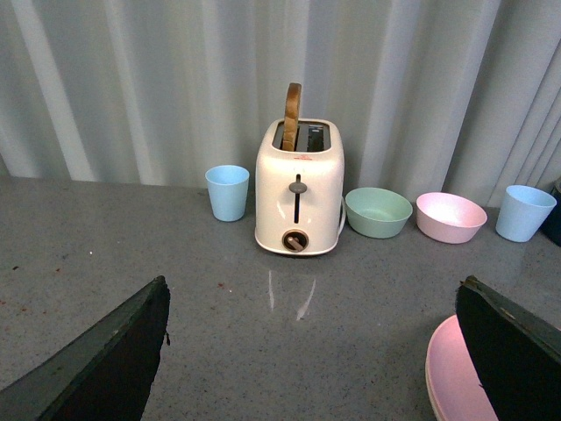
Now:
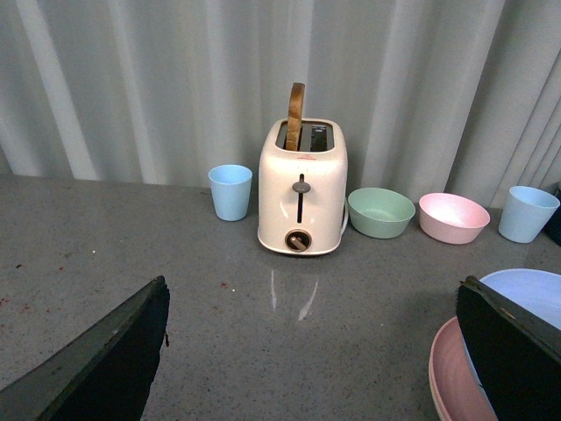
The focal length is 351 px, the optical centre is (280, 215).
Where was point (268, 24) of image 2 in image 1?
[264, 25]
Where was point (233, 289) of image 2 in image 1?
[230, 290]
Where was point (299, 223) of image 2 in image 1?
[296, 223]
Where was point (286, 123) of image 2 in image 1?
[282, 123]
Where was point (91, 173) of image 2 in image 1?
[88, 174]
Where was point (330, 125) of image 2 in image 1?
[327, 125]
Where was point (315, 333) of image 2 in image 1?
[312, 333]
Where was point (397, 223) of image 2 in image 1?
[394, 222]
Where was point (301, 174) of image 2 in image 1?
[298, 175]
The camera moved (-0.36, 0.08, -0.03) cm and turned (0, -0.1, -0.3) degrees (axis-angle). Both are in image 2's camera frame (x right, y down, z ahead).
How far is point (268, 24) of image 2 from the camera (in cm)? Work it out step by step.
Same point in image 1: (264, 25)
Lens distortion: small
Without the rotation = (264, 25) rotated by (0, 0.1, 0.3) degrees = (266, 25)
Parallax in x = 266 - 268 = -2 px, too small to triangulate
Estimated depth: about 59.9 cm
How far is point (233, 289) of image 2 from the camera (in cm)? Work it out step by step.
Same point in image 1: (230, 290)
Lens distortion: small
Without the rotation = (230, 290) rotated by (0, 0.1, 0.3) degrees = (230, 290)
Parallax in x = 230 - 233 = -3 px, too small to triangulate
Estimated depth: about 49.4 cm
